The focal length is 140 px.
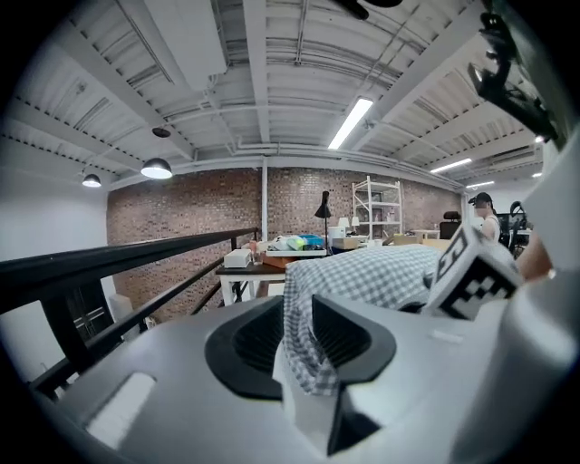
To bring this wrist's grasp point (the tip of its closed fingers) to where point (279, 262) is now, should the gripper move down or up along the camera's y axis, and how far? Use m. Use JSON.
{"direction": "down", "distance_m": 0.154}

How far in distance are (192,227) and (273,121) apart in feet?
9.479

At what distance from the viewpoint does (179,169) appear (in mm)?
2691

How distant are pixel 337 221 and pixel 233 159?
278.2cm

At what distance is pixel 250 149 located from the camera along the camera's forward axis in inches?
99.66

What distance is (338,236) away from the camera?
1469 mm

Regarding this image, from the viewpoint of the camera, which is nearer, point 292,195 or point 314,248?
point 314,248

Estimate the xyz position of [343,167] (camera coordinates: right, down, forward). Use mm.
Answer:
(1240, -1550, 3137)

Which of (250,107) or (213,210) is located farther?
(213,210)

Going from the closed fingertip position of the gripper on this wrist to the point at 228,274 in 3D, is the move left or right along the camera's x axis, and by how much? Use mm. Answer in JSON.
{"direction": "left", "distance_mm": 408}

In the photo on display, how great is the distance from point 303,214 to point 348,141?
1957 millimetres

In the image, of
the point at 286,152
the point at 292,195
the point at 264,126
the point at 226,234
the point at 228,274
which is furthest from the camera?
the point at 292,195

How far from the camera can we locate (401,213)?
271.4 centimetres

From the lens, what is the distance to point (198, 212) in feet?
9.262

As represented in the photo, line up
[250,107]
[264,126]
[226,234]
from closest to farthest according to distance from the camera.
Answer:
1. [226,234]
2. [250,107]
3. [264,126]

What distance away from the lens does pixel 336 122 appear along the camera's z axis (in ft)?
7.134

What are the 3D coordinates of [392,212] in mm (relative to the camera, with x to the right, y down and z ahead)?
(2328, -400, 2823)

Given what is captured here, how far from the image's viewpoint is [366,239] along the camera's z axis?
2.479 meters

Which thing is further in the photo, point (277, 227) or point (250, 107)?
point (277, 227)

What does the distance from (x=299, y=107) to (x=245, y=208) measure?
86.99 inches

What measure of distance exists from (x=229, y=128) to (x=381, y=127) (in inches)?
108.17

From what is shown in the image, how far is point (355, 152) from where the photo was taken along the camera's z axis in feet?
8.665

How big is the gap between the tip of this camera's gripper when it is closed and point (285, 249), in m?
0.802

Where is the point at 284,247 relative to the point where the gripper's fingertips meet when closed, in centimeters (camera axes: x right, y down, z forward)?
(-7.4, 7.0, 80.1)

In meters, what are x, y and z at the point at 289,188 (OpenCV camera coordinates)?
(-0.099, -0.920, 3.040)

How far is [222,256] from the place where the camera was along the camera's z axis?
2919 millimetres

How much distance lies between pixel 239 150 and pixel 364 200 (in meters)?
3.129
